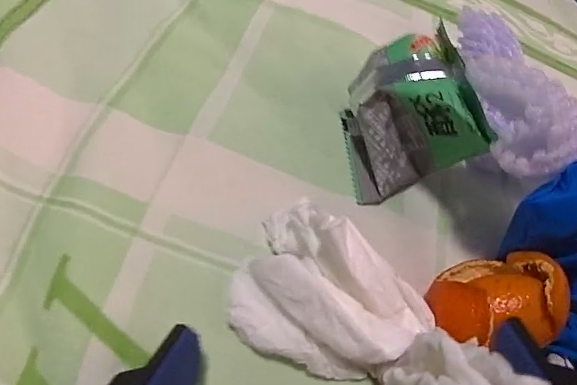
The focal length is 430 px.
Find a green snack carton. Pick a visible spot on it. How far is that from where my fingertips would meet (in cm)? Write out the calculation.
Where the fingertips would meet: at (344, 325), depth: about 13.1 cm
Green snack carton: at (413, 120), depth: about 18.0 cm
Forward = object depth - fingertip depth = 18.0 - 13.1 = 4.9 cm
Right of the fingertips: about 3.0 cm
Down from the fingertips: about -7.6 cm
Straight-line distance = sqrt(forward^2 + right^2 + down^2) = sqrt(4.9^2 + 3.0^2 + (-7.6)^2) = 9.5 cm
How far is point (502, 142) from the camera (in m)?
0.156
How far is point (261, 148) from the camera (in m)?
0.186
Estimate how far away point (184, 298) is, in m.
0.135
